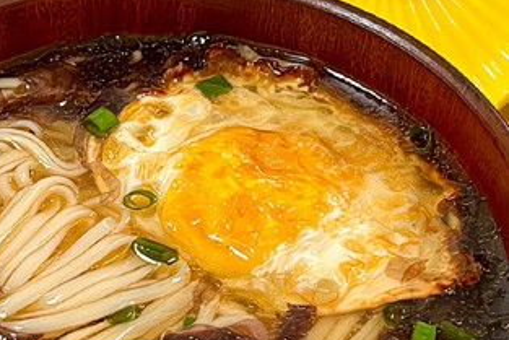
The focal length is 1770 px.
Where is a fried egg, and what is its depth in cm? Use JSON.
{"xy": [288, 189], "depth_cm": 42.1}
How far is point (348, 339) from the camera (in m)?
0.40
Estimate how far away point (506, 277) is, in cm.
39.0
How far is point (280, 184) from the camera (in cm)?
42.2
